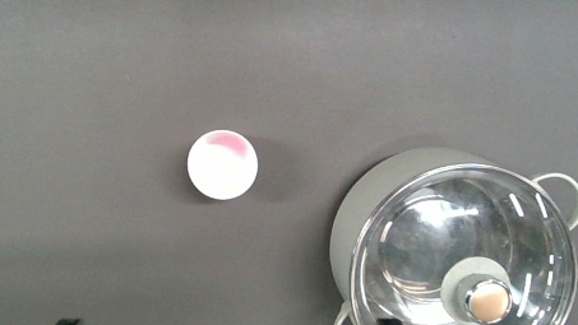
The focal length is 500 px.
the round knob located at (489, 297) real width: 4.1cm
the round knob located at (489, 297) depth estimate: 45.5cm
